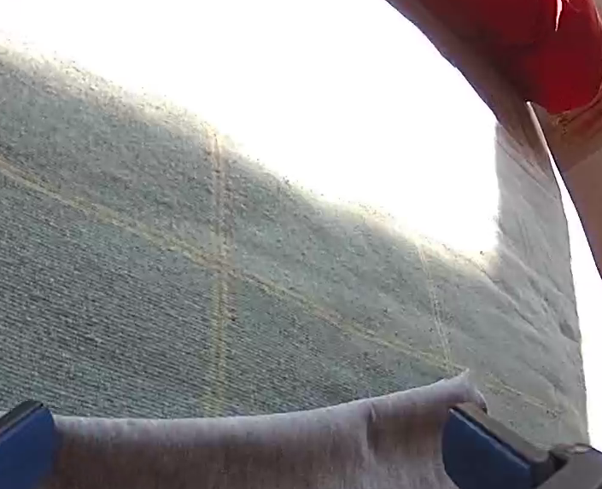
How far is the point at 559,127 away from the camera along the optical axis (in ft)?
6.904

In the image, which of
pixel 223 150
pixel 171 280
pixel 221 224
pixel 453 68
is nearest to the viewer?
pixel 171 280

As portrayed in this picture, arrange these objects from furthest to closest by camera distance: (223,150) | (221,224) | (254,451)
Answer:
1. (223,150)
2. (221,224)
3. (254,451)

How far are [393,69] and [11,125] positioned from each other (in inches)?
15.35

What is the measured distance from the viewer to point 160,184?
0.794 ft

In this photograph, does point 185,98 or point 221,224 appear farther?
point 185,98

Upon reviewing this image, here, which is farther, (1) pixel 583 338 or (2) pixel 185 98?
(1) pixel 583 338

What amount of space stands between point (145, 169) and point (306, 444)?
120mm

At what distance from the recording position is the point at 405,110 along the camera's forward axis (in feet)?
1.640

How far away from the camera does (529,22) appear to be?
2.763ft

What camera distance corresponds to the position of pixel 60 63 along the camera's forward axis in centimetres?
23.5

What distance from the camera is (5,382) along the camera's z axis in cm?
15.6

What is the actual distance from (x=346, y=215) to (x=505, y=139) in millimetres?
480

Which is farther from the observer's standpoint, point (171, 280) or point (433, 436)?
point (433, 436)

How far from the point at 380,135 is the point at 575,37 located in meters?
0.662

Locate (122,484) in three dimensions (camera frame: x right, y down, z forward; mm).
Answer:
(-48, 65, 159)

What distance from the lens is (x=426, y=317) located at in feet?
1.144

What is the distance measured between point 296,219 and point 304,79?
0.129m

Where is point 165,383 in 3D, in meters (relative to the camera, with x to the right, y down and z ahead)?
(-0.043, 0.044, 0.196)

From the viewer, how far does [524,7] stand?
0.825 meters

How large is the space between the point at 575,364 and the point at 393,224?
28.5cm

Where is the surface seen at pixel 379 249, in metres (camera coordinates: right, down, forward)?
(0.043, 0.003, 0.347)

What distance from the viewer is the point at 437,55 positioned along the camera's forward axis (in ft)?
2.240
